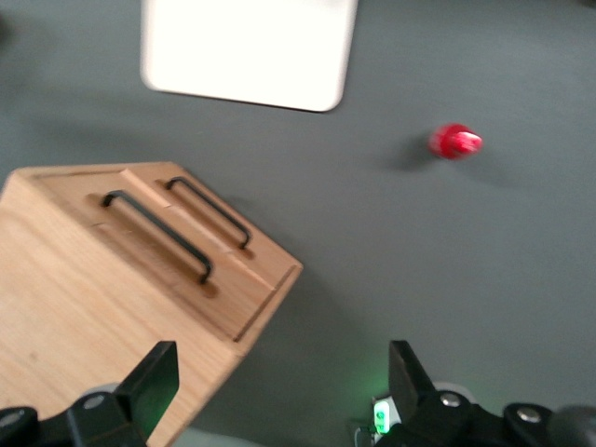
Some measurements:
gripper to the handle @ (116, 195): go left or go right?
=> left
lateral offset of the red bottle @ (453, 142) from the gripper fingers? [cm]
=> 21.8 to the right
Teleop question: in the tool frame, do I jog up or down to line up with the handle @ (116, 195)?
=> up
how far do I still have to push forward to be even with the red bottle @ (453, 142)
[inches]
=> 14.1
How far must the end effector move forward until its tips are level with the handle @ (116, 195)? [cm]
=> 30.1
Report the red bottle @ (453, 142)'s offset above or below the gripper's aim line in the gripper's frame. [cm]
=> 12.2 up
